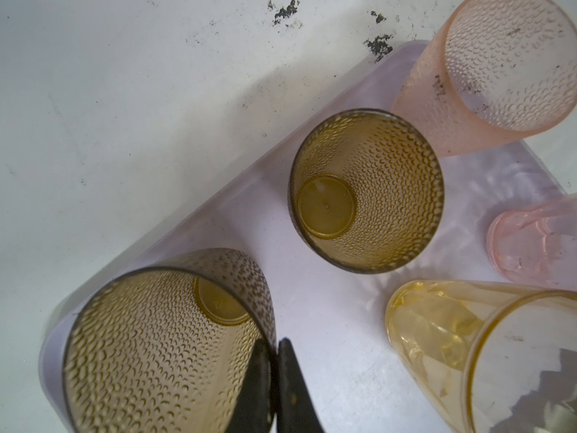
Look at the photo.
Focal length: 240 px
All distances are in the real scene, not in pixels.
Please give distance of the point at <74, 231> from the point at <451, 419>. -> About 256 mm apart.
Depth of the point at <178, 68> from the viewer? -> Approximately 193 mm.
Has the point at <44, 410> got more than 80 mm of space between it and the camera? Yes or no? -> yes
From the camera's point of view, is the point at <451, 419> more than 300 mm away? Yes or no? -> no
